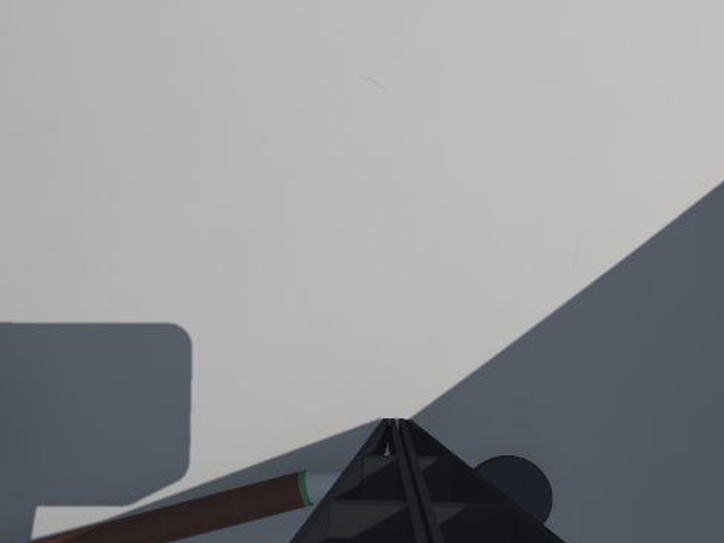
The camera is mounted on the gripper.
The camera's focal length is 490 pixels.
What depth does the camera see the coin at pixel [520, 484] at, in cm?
13.6 centimeters
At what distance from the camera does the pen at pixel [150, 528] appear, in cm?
12.4 centimeters
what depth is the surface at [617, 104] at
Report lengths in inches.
5.2 inches
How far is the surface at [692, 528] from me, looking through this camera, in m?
0.142 meters
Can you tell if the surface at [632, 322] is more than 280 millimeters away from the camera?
nope
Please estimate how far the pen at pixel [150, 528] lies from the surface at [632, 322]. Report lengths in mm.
141 millimeters
